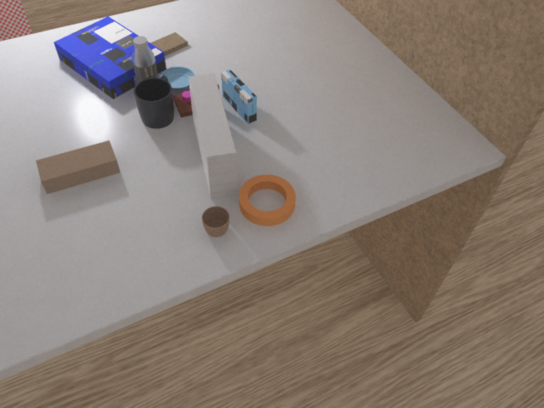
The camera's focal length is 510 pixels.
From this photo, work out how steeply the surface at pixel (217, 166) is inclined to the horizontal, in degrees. around 90°
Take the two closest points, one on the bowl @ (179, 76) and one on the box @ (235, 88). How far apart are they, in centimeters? around 7.4 centimetres
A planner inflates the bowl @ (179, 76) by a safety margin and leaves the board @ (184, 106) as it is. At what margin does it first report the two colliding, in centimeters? around 1.2 centimetres
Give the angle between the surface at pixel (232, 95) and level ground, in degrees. around 90°
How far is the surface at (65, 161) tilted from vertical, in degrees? around 90°
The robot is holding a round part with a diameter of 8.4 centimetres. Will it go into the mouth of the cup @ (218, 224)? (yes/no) no
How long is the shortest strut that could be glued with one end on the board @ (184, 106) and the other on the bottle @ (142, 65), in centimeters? around 4.8 centimetres
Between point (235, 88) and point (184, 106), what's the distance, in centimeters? around 13.1 centimetres
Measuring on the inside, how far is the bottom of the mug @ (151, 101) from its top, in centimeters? around 7.8 centimetres
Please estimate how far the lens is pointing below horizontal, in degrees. around 51°
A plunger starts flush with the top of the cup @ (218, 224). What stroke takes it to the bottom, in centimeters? around 3.3 centimetres
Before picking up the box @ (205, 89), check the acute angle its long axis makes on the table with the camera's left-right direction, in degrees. around 76°
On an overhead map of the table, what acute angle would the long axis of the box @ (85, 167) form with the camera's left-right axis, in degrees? around 25°
